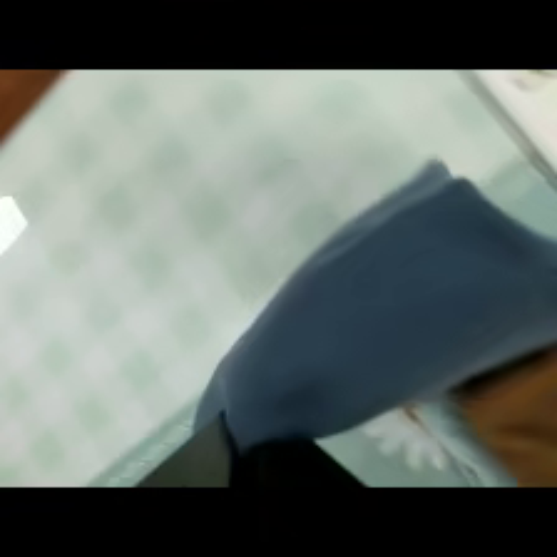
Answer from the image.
(1) What's the depth of point x=399, y=160 in this frame? A rough figure will do.
Solution: Somewhere near 20 inches.
(2) Estimate the distance that separates point x=123, y=105 and point x=257, y=205. A rough figure will do.
Solution: Straight line: 7 inches.
(3) What's the range from the camera to point x=324, y=130? A rough figure will do.
Solution: Looks like 20 inches.
(4) Which is farther from the spot the photo was taken from, point x=48, y=399 or point x=167, y=110?
Solution: It's point x=48, y=399.
(5) Would you say point x=125, y=267 lies more than 50 inches from where the camera is? Answer yes or no.
Solution: No
(6) Say the depth of point x=257, y=205. A rough figure will do.
Solution: I'd estimate 22 inches.
(7) Tell me the distance from the viewpoint to point x=123, y=105. A rough figure will do.
Solution: The camera is 23 inches from point x=123, y=105.
